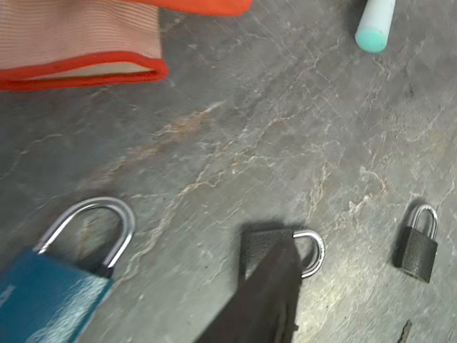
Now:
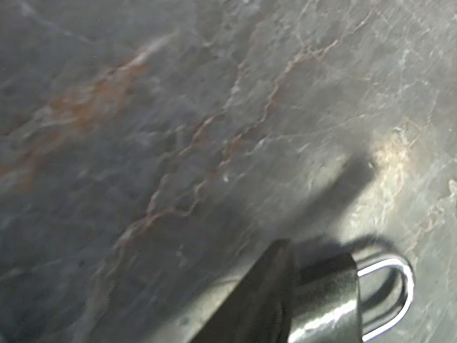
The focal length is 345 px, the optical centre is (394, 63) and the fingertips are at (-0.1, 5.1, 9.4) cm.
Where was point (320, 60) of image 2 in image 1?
[285, 122]
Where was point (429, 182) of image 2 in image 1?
[337, 199]
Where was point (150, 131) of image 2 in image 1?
[206, 142]
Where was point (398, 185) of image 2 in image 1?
[319, 197]
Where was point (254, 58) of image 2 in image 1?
[255, 116]
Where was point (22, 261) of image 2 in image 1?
[142, 191]
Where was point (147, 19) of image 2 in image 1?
[215, 94]
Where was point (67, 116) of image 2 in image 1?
[176, 129]
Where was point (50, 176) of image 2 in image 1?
[163, 154]
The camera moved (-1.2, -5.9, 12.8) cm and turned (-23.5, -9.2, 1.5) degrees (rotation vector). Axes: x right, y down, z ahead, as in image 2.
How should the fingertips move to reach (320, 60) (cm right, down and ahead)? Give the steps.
Same point in image 1: (285, 122)
Lens distortion: small, but non-square pixels can throw off triangulation
Depth ≈ 11.3 cm
Right of the camera = (x − centre x) × depth / focal length = (320 − 394) × 11.3 / 345 = -2.4 cm
Down from the camera = (y − centre y) × depth / focal length = (60 − 63) × 11.3 / 345 = -0.1 cm
From the fingertips = (right, down, depth) − fingertips = (-2.4, -0.1, 11.3) − (-0.1, 5.1, 9.4) = (-2.3, -5.2, 1.9) cm
Between the fingers? no
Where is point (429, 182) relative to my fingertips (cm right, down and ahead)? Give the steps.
Same point in image 1: (337, 199)
Lens distortion: small
With the camera's turn undone = (337, 199) rotated by (23.5, 9.2, -1.5) degrees = (397, 51)
Disparity in y = 51 − 182 = -131 px
Pixels from centre = 51 − 63 = -12 px
Depth = (focal length × move down − pixels from centre × move ahead) / disparity = (345 × (-5.9) − (-12) × 12.8) / (-131) = (-2035.5 − (-153.6)) / (-131) = -1881.9 / (-131) = 14.4 cm
Right of the camera ≈ 1.5 cm
Down from the camera ≈ 4.6 cm
From the fingertips = (right, down, depth) − fingertips = (1.5, 4.6, 14.4) − (-0.1, 5.1, 9.4) = (1.6, -0.5, 5.0) cm
Between the fingers? no
